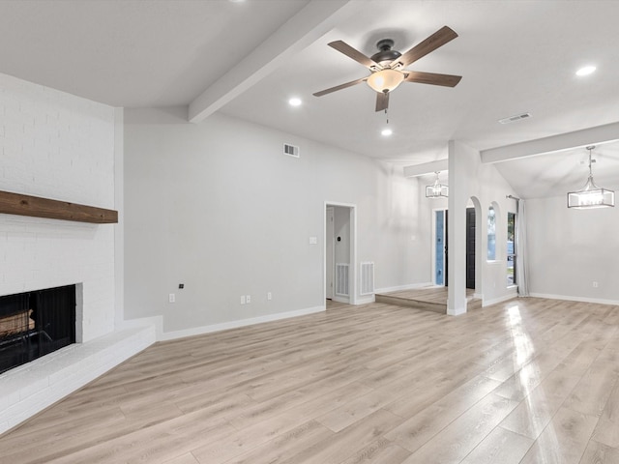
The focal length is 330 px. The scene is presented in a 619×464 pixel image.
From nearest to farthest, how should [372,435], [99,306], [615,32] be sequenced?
[372,435] → [615,32] → [99,306]

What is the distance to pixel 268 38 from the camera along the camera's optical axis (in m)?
2.92

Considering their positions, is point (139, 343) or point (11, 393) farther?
point (139, 343)

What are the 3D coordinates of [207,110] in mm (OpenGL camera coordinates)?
(-1273, 1514, -4074)

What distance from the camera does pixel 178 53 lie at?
3016mm

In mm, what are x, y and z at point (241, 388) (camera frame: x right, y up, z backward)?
(-613, -1404, -2936)

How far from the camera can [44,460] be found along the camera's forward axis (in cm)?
197

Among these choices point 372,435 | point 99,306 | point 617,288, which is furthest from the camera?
point 617,288

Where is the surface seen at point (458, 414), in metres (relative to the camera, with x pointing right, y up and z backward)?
(1.14, -1.39, -2.50)

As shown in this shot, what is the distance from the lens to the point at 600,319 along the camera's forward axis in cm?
584

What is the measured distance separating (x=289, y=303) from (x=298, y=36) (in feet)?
13.6

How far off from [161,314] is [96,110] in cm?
257

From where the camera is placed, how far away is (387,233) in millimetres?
7664

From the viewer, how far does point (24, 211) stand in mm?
2658

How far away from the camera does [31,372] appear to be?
2.65 m

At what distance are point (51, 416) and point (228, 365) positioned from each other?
1.47 meters

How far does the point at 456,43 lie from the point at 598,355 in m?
3.93

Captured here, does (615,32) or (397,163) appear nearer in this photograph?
(615,32)

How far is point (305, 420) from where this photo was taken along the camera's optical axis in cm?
241

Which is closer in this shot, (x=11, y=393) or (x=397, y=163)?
(x=11, y=393)

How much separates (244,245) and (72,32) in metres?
3.20

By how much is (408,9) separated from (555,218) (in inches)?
307

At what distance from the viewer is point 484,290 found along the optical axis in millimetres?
6945
